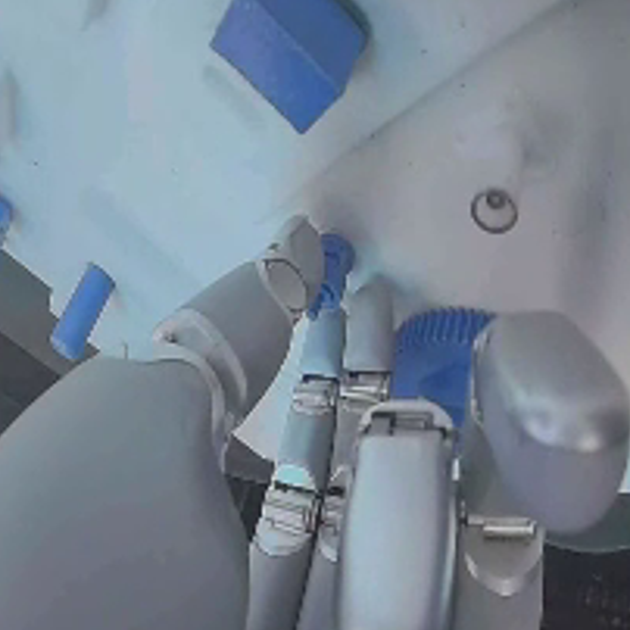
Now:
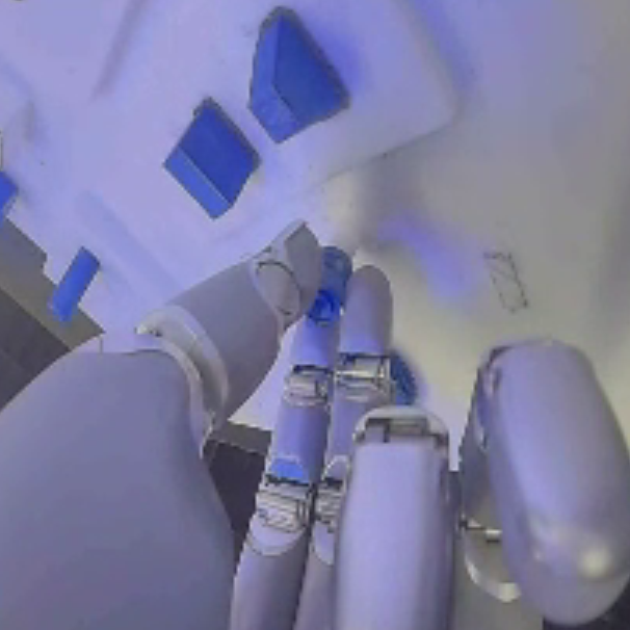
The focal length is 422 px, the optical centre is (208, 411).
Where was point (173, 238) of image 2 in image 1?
[210, 222]
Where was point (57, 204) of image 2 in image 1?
[58, 215]
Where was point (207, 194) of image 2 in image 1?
[290, 83]
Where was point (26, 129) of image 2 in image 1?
[9, 116]
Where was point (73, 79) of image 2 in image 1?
[59, 1]
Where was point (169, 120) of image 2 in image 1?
[206, 14]
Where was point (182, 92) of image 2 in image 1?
out of view
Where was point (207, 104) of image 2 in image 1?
out of view
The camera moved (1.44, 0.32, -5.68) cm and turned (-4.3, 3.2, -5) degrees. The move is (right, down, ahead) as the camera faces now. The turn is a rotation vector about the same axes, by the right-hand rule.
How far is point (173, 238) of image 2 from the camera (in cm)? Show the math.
Match in image 1: (210, 222)
Lens distortion: too large to triangulate
Estimated depth ≈ 19.0 cm
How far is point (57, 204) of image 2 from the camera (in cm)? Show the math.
Match in image 1: (58, 215)
Lens distortion: too large to triangulate
Estimated depth ≈ 24.5 cm
